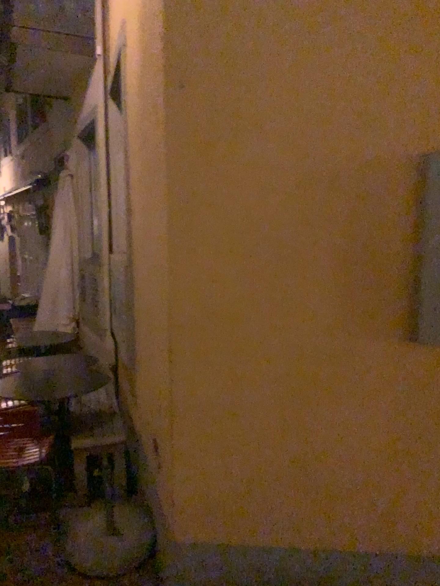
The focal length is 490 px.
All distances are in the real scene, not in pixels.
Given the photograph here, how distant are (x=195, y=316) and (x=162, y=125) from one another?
2.47 feet

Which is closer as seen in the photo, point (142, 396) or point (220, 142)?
point (220, 142)

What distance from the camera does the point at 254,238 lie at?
1.89 meters

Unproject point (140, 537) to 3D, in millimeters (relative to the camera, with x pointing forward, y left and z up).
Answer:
(2494, 407, -1294)

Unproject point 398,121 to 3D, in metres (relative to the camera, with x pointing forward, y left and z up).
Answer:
(1.78, -0.66, 0.61)

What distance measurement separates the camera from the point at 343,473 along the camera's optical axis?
1.98m

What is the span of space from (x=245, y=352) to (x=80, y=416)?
2101 mm

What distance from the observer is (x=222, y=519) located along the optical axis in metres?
2.05

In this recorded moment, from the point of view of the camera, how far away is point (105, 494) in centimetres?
308

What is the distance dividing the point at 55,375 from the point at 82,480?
0.84m

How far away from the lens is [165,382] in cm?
207

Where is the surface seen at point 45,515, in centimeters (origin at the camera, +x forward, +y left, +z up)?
(300, 107, -141)

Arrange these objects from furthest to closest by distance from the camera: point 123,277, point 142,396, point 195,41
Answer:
point 123,277
point 142,396
point 195,41

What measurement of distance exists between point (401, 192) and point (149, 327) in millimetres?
1645

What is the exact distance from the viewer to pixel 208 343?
1.96 metres

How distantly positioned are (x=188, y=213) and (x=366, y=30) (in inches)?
36.5

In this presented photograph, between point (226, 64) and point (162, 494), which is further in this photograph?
point (162, 494)

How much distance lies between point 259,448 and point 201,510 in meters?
0.37

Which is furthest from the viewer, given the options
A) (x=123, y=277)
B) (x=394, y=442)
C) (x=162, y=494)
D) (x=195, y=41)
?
(x=123, y=277)

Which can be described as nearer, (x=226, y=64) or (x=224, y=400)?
(x=226, y=64)

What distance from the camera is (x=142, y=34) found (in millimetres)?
2766

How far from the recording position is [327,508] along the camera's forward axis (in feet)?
6.56

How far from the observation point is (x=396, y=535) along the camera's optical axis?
6.51 ft
